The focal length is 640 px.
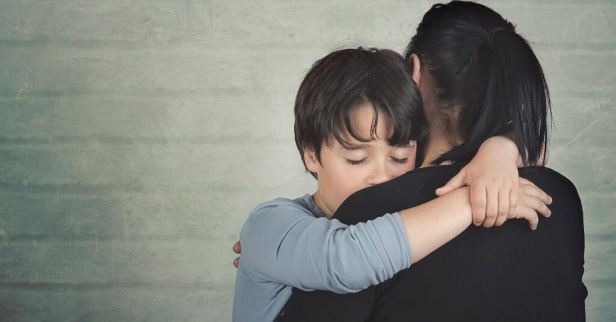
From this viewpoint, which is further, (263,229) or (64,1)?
(64,1)

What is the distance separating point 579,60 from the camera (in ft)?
11.9

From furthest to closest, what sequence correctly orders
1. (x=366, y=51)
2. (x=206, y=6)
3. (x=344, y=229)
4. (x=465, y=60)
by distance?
(x=206, y=6) > (x=366, y=51) > (x=465, y=60) > (x=344, y=229)

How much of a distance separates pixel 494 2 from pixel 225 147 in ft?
5.61

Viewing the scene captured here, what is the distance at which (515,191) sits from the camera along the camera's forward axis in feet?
3.50

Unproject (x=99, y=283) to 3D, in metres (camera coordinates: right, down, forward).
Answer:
(-1.19, 0.70, 3.62)

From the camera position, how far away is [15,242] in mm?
3641

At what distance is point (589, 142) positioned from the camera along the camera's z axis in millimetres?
3635

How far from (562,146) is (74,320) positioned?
2.98 meters

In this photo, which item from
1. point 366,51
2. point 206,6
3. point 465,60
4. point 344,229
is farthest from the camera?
point 206,6

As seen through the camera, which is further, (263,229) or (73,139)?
(73,139)

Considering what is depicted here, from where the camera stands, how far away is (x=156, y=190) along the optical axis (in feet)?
11.7

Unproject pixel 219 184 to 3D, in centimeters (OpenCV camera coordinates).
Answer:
(-50, 13, 359)

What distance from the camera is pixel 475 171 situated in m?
1.09

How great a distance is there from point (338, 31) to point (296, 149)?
0.70 meters

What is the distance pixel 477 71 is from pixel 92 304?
305cm

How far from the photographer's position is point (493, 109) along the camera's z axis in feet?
3.89

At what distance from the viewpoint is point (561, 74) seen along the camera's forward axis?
11.9 ft

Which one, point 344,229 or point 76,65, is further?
point 76,65

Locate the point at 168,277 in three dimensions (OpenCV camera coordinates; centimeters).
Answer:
(-80, 66, 362)

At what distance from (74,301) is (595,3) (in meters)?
3.43

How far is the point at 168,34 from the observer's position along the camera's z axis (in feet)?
11.6

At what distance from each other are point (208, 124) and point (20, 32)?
3.87ft
